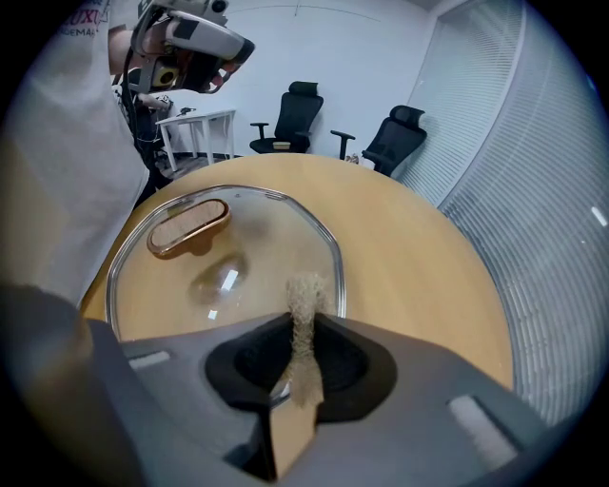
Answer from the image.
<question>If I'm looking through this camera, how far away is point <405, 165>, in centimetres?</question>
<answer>The camera is 100.2 centimetres from point <405, 165>.</answer>
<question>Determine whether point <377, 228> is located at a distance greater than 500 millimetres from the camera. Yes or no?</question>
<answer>No.</answer>
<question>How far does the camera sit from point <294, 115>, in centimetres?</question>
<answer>The camera is 129.6 centimetres from point <294, 115>.</answer>
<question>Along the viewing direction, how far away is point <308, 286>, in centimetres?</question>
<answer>Point <308, 286> sits about 10.8 centimetres away.</answer>
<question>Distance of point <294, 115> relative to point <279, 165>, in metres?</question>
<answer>About 1.559 metres.</answer>
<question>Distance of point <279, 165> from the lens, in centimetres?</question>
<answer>34.2 centimetres from the camera.</answer>
